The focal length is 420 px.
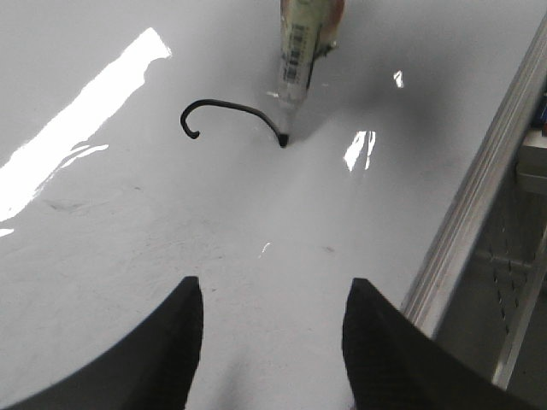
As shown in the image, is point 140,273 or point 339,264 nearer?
point 140,273

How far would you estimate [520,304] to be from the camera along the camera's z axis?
575mm

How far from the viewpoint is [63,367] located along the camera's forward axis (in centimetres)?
14.8

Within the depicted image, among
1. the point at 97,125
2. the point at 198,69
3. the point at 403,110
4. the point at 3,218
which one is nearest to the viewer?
the point at 3,218

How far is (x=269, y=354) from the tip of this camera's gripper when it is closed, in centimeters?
6.0

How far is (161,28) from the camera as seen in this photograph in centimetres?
20.3

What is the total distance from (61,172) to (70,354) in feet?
0.226

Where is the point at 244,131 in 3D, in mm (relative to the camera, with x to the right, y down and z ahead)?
(-14, -26, 196)

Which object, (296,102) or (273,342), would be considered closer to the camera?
(273,342)

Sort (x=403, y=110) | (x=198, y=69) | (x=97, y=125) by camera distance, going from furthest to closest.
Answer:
(x=403, y=110) → (x=198, y=69) → (x=97, y=125)

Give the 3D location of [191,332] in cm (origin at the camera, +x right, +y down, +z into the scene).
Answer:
(-1.9, 3.4, 9.9)

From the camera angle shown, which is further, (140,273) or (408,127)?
(408,127)

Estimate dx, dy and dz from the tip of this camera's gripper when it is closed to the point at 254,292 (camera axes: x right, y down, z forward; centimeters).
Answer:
(-0.8, 1.0, 5.7)

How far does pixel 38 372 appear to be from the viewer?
0.480ft

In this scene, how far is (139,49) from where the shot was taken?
7.76 inches

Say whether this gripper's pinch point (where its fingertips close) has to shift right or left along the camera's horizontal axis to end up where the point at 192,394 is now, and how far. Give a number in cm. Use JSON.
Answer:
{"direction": "left", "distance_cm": 2.9}

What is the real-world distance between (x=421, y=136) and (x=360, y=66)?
5.0 cm

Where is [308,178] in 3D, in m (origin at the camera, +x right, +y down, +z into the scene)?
(0.016, -0.005, 0.197)

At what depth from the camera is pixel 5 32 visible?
0.599ft

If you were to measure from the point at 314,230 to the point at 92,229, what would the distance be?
92 millimetres

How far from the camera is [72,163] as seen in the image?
17.2cm

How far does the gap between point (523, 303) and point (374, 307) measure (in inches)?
23.43

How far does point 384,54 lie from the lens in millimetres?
234

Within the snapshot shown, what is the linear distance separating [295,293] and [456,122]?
13.3cm

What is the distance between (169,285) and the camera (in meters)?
0.166

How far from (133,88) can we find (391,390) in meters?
0.162

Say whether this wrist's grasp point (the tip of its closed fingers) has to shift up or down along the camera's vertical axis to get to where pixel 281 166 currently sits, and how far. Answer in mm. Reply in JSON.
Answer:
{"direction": "up", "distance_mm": 43}
